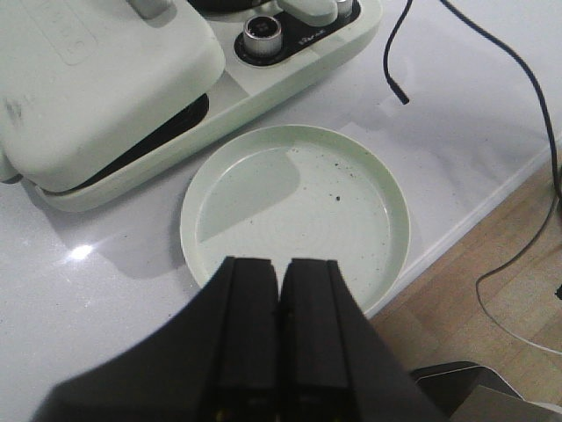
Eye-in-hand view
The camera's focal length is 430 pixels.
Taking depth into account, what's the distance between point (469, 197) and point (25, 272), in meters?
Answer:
0.377m.
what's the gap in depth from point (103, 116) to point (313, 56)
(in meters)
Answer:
0.097m.
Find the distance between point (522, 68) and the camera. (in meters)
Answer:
0.462m.
